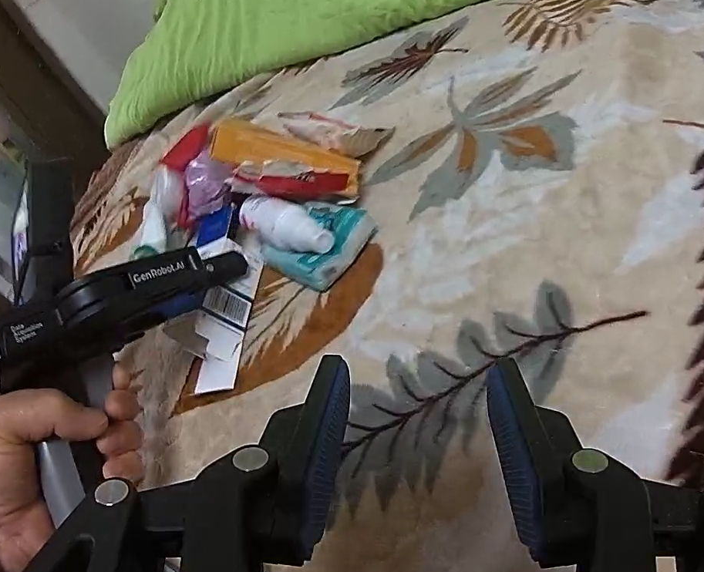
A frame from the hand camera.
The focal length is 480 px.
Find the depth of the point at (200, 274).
0.252 m
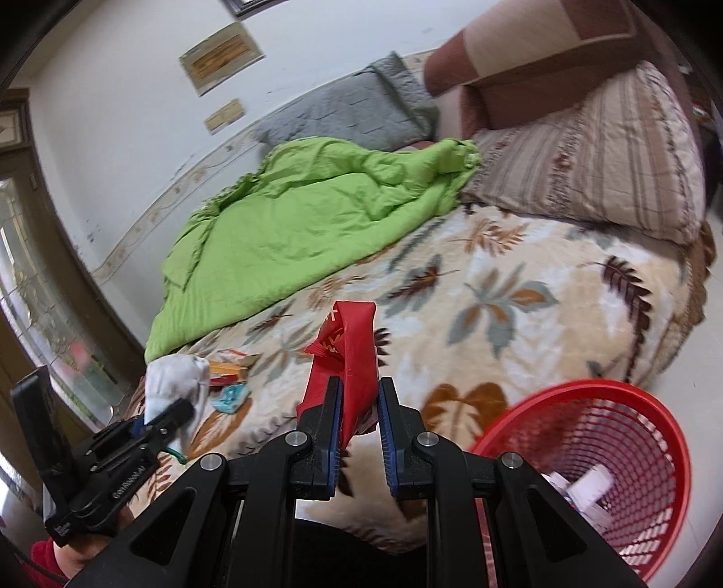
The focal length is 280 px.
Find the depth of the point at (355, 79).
0.765 m
